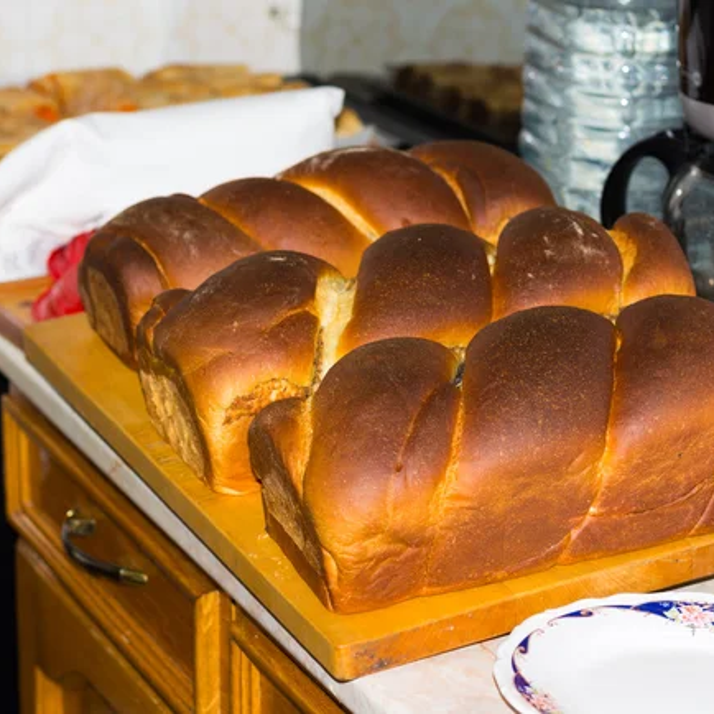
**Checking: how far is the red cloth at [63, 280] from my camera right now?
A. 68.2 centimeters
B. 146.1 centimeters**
B.

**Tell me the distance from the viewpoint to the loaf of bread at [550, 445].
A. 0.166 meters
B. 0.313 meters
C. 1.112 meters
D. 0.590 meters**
C.

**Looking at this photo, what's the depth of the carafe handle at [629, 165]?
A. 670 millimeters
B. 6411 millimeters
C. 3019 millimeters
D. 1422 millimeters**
D.

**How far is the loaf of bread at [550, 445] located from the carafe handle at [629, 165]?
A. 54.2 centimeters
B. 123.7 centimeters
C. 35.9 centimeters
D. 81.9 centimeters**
C.

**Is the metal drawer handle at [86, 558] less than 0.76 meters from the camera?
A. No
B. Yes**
A.

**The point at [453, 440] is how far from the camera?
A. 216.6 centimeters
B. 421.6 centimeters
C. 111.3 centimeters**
C.

